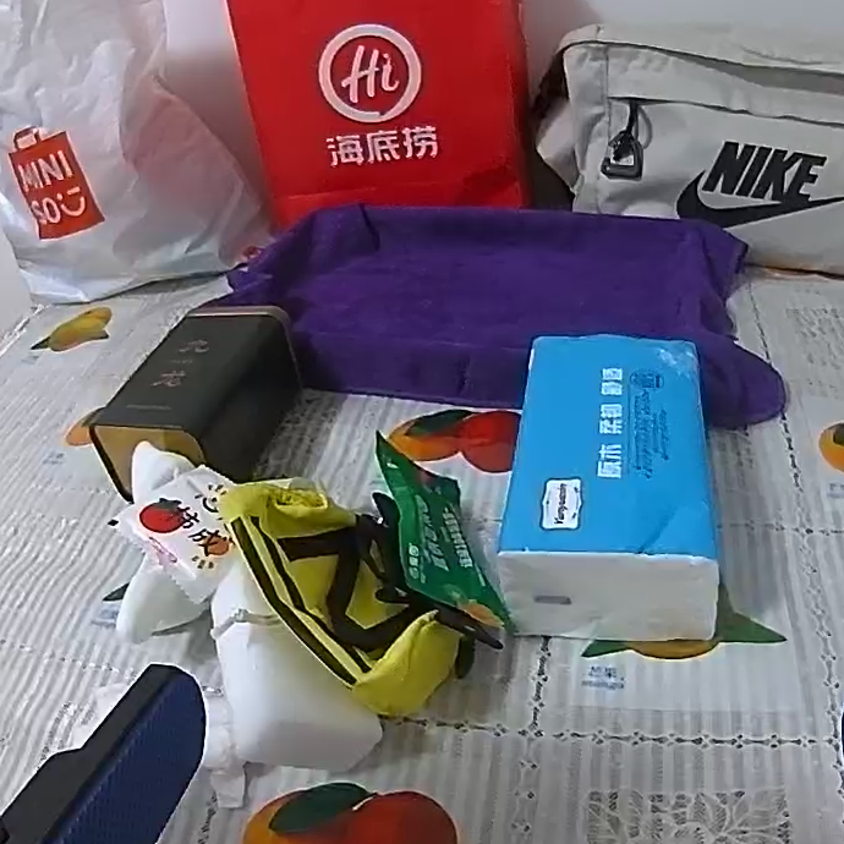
A speaker who always confuses left and right asks for 'the right one' of the blue tissue pack and the grey Nike pouch in this picture. Which do they actually want, the blue tissue pack or the grey Nike pouch?
(A) the grey Nike pouch
(B) the blue tissue pack

B

If a second camera were placed far out along the first camera's view direction, facing back at it, which object would it see as closer, the grey Nike pouch or the blue tissue pack?
(A) the blue tissue pack
(B) the grey Nike pouch

B

Moving straight from the camera at a steady speed, which of the green packet seen at <437, 560> or the grey Nike pouch would be reached later?
(A) the green packet
(B) the grey Nike pouch

B

To carry something from the grey Nike pouch over to the green packet seen at <437, 560>, which direction in the camera image does the arm travel, left or right?
(A) left
(B) right

A

If this photo were flipped upside down, would the blue tissue pack appear below the grey Nike pouch?
(A) yes
(B) no

B

Would the blue tissue pack sit on the left once the photo is rotated through 180 degrees?
(A) no
(B) yes

B

